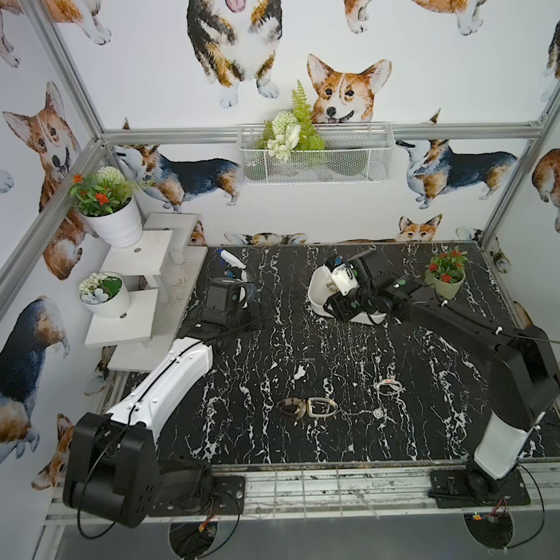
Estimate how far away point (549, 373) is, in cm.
49.7
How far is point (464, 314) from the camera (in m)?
0.56
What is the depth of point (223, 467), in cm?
80.2
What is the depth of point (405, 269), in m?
1.18
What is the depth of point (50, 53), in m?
0.77
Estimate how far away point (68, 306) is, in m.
0.82
